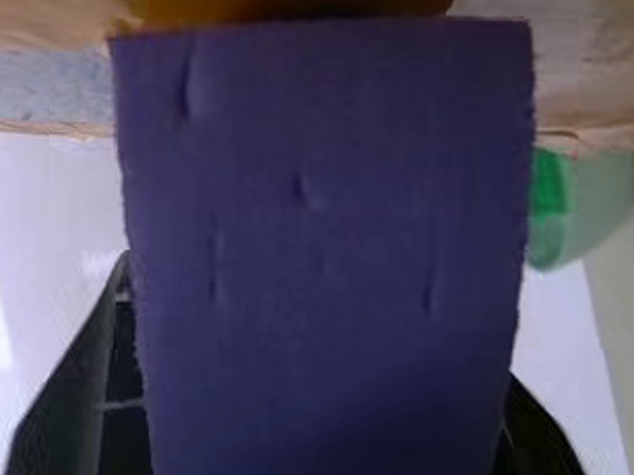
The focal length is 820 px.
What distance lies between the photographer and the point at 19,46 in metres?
0.07

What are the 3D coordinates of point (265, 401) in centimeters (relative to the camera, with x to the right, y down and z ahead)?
(-0.4, 1.1, 5.8)

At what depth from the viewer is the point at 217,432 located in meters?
0.06

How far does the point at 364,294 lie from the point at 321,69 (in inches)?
0.61

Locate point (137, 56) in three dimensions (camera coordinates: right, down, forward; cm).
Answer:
(-1.2, -1.2, 5.1)

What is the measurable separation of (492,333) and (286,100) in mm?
22

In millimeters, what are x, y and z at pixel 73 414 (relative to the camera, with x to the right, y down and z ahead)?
(-20, 14, 65)

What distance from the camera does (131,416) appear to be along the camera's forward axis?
0.06 metres

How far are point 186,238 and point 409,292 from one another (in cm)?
1.5

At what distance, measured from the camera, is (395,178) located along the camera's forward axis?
5.5 centimetres

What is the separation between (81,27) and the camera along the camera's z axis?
0.214ft

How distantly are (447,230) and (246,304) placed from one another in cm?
1.4

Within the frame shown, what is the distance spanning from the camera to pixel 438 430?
0.201ft

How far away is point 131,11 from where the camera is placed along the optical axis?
6.2 cm

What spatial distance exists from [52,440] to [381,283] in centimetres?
2.9

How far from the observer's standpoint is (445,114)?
2.14 inches

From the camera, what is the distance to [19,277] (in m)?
0.50
